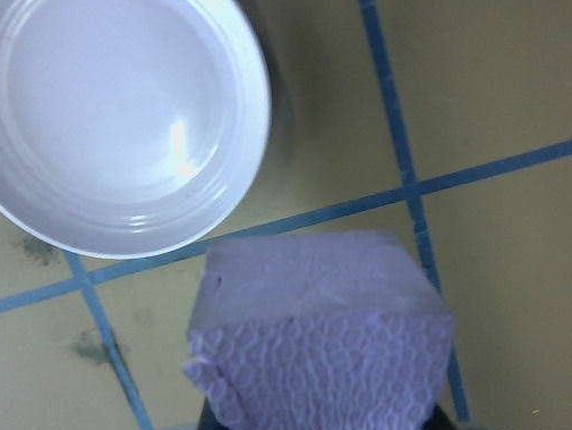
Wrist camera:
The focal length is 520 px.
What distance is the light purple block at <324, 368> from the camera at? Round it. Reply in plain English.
The distance from the camera to the light purple block at <324, 368> is 13 centimeters.
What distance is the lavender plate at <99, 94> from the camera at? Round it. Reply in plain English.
The distance from the camera to the lavender plate at <99, 94> is 33 centimeters.
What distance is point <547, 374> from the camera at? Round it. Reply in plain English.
The distance from the camera to point <547, 374> is 40 centimeters.
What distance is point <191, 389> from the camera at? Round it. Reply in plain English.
The distance from the camera to point <191, 389> is 40 centimeters.
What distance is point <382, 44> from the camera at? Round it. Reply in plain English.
The distance from the camera to point <382, 44> is 32 centimeters.
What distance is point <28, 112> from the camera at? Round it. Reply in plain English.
The distance from the camera to point <28, 112> is 33 centimeters.
